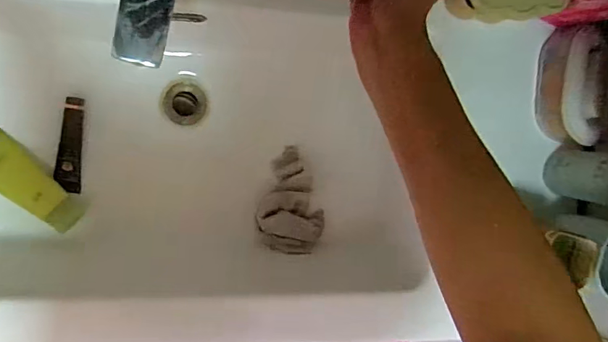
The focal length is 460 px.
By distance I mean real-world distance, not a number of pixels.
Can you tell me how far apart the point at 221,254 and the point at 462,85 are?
42.9 centimetres

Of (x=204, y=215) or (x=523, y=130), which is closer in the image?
(x=523, y=130)

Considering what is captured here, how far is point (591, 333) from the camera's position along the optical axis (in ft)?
0.90

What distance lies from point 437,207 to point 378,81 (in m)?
0.10

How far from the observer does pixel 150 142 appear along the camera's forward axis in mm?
635

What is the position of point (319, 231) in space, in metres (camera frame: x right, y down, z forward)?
(0.021, 0.089, 0.671)

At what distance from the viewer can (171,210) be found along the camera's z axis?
0.66m

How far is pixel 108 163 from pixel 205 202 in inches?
5.85

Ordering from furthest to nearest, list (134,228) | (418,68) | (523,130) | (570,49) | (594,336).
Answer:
(134,228)
(523,130)
(570,49)
(418,68)
(594,336)

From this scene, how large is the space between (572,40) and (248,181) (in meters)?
0.44

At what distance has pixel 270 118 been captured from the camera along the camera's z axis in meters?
0.66

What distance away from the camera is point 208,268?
68.8 cm

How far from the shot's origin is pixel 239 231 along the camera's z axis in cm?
68.6

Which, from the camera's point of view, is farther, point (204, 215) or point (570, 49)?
point (204, 215)

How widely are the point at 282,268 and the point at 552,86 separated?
428 mm

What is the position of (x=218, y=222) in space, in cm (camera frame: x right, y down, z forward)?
(-12.9, 7.8, 68.2)

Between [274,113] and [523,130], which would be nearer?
[523,130]

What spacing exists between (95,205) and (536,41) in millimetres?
605

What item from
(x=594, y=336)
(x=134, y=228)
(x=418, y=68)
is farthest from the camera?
(x=134, y=228)

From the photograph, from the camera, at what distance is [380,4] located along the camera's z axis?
12.99 inches

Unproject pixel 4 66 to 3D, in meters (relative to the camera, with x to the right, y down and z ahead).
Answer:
(-0.371, -0.128, 0.539)

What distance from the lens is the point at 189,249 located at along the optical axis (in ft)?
2.23

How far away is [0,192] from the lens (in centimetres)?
55.9
